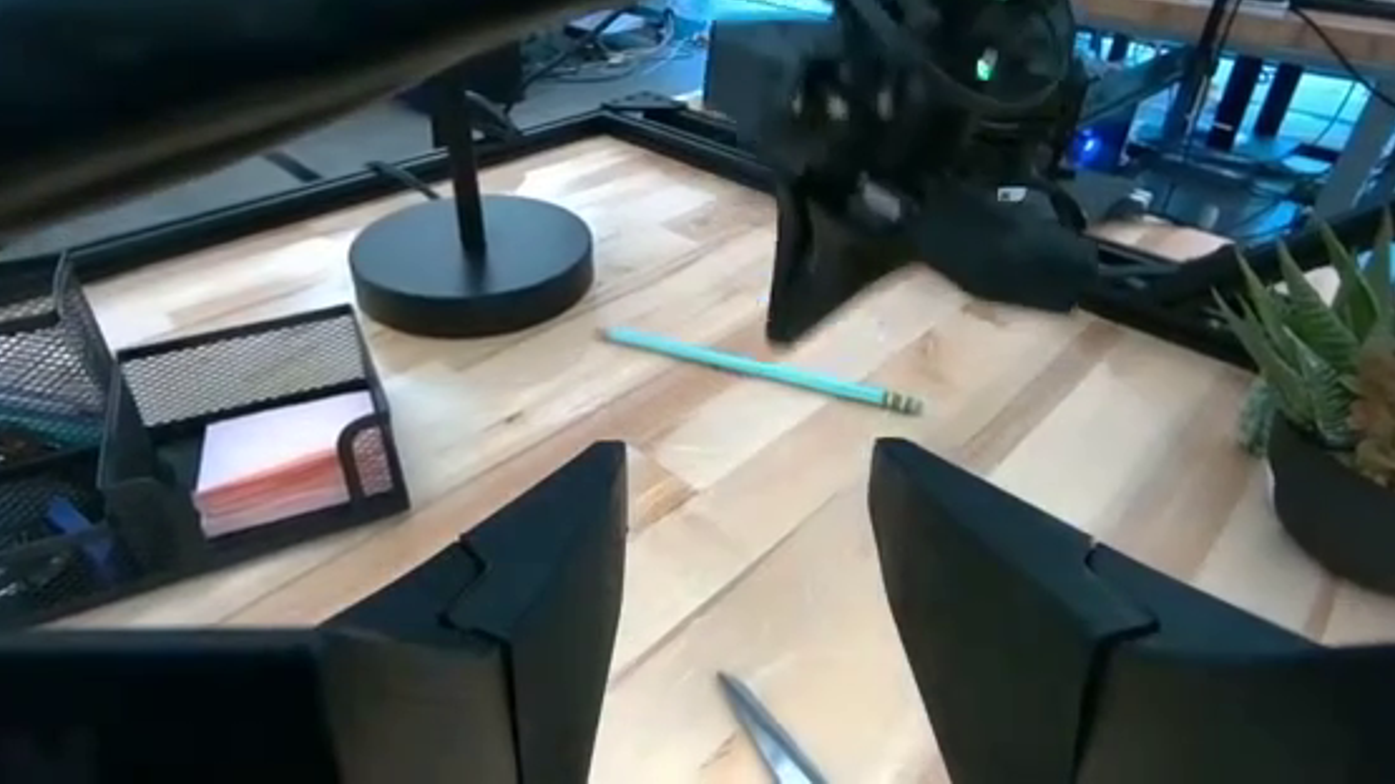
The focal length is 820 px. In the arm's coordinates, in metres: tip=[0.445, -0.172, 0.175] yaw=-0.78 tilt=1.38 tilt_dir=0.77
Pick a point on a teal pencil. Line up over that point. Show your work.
Teal pencil: pixel (757, 370)
Going straight down, the gripper lands: below the picture
Offset right in the picture ≈ 0.048 m
Offset up in the picture ≈ 0.290 m
Picture right, in the arm's axes = (cos(yaw), sin(yaw)) = (cos(-0.78), sin(-0.78)) = (0.711, -0.703)
Picture up, in the arm's axes = (-sin(yaw), cos(yaw)) = (0.703, 0.711)
Move = offset right * picture right + offset up * picture up = 0.048 * (0.711, -0.703) + 0.290 * (0.703, 0.711) = (0.238, 0.172) m
Goal = tip + move = (0.445, -0.172) + (0.238, 0.172) = (0.683, 0.000) m
Length of the move = sqrt(0.238^2 + 0.172^2) = 0.294 m
Lined up before the move (within 0.02 m)? 0.294 >= 0.02, so no
